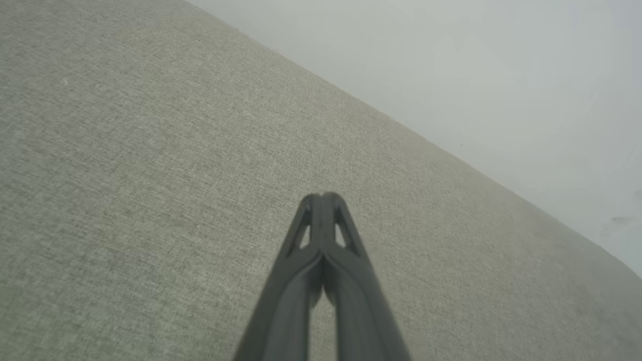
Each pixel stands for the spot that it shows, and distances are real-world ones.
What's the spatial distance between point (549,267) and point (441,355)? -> Around 240 mm
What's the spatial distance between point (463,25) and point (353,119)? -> Around 307 mm
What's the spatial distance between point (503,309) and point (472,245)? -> Around 65 mm
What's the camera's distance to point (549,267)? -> Around 375 mm
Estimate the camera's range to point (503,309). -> Around 279 mm
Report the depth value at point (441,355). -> Around 221 mm
